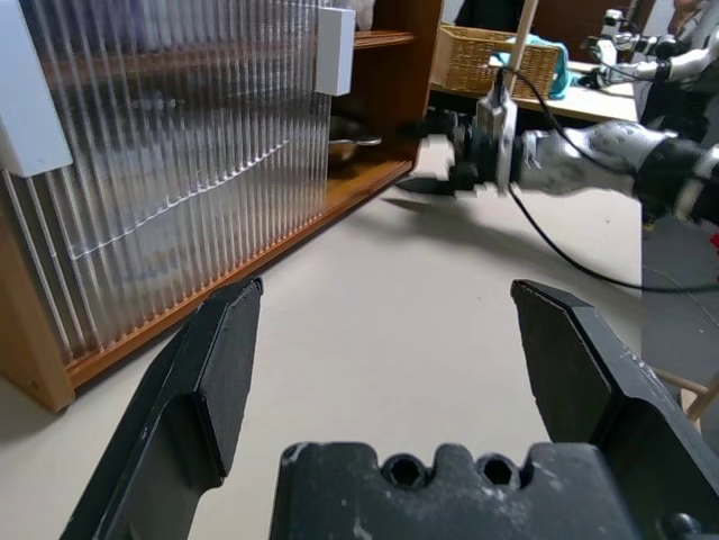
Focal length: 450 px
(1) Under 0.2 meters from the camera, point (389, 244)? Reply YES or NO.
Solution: NO.
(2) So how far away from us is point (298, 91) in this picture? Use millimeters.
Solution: Around 334 millimeters.
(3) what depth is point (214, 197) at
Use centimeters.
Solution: Around 29.3 centimeters.
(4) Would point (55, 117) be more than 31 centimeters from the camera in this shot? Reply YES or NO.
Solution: NO.
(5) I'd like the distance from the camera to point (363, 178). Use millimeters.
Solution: Around 500 millimeters.
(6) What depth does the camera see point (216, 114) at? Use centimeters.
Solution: Around 27.3 centimeters.
